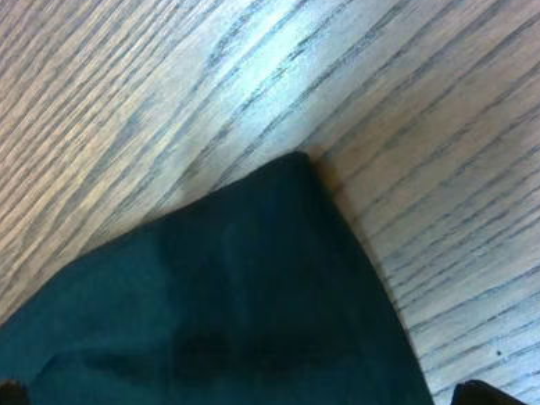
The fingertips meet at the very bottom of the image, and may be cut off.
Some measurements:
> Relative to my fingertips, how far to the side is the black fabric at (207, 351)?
Left 1.3 centimetres.
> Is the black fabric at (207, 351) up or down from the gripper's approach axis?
Down.
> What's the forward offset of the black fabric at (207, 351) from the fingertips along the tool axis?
~7.5 centimetres.
